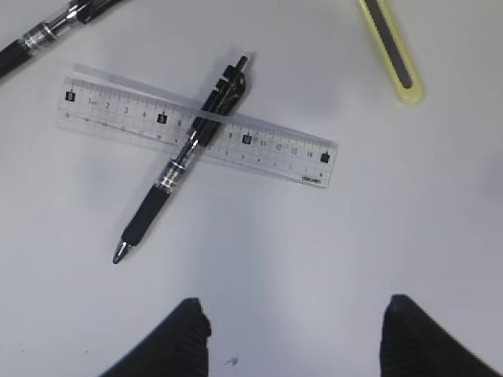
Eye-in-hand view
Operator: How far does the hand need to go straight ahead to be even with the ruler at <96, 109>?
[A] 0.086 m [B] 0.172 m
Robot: B
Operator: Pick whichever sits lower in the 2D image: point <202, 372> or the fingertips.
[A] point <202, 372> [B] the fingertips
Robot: A
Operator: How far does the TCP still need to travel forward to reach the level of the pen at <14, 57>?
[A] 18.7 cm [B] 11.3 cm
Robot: A
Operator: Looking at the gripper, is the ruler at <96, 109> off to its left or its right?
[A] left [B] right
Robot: A
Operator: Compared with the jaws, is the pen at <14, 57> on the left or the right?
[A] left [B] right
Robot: A
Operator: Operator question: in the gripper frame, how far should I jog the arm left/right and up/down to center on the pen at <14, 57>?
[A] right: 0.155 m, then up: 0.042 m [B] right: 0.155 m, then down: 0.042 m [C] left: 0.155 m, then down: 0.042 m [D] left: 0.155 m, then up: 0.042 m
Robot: D
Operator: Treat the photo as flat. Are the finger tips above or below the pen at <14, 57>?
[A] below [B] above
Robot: A
